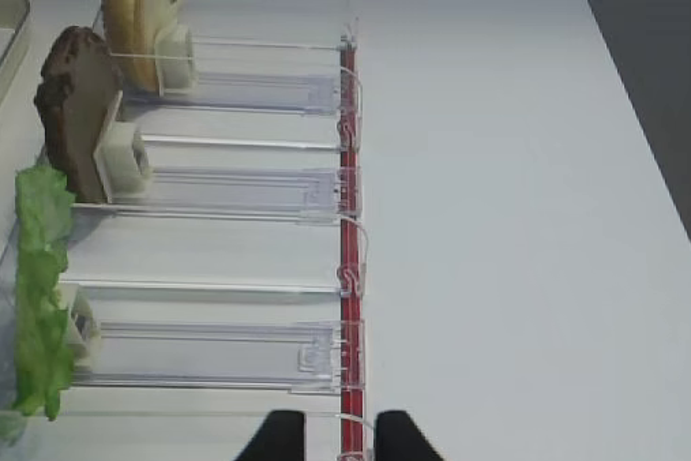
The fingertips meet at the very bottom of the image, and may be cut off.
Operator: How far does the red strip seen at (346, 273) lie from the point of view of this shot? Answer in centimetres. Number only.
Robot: 36.8
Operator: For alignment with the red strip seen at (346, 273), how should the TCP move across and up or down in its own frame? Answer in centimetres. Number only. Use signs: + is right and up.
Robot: [0.3, -5.0]
